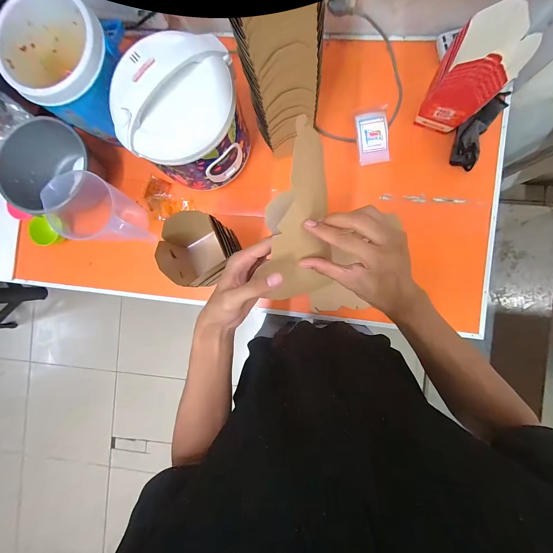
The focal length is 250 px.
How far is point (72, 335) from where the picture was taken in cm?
175.4

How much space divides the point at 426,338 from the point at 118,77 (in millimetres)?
680

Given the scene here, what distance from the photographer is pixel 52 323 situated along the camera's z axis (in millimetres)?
1672

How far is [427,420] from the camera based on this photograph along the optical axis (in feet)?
1.17

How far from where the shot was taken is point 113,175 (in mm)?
740

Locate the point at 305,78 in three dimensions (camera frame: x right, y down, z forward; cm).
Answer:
(5.0, -33.5, 41.3)

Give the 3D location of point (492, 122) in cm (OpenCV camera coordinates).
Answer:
(53.4, -38.3, 60.5)

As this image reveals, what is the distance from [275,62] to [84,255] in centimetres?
83.3

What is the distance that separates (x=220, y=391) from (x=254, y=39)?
49.0 cm

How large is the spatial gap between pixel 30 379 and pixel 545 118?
271.3cm

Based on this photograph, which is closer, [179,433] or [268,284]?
[268,284]

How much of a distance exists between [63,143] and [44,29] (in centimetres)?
24.7

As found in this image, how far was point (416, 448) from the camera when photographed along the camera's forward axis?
349 millimetres

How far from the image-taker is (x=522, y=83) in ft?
1.91

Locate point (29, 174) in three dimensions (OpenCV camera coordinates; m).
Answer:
(-0.652, -0.271, 0.653)

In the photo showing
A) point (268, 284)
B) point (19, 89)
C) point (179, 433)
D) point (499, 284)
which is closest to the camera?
point (268, 284)

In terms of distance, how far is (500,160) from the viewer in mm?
622

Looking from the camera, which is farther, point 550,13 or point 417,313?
point 550,13

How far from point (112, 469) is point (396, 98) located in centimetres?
230.9

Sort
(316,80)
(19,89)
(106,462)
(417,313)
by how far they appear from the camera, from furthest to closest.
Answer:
(106,462)
(19,89)
(316,80)
(417,313)

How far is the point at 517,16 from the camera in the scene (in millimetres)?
421

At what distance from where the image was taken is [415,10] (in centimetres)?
56.9

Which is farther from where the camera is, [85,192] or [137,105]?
[85,192]
